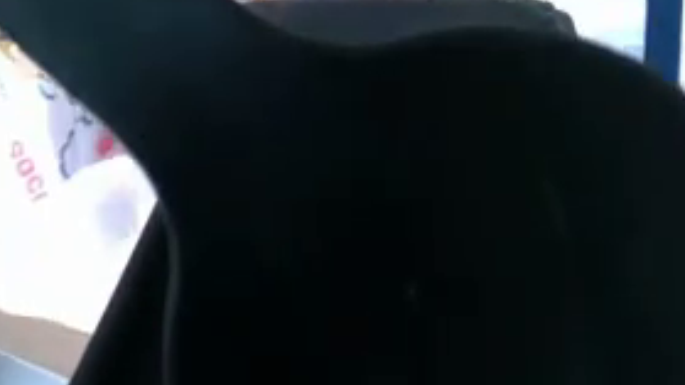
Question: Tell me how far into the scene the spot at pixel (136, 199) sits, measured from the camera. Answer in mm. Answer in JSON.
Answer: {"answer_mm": 445}

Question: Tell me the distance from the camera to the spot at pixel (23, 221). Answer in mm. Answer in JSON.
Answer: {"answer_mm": 470}

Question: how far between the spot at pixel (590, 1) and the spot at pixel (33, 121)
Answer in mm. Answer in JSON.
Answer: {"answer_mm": 355}

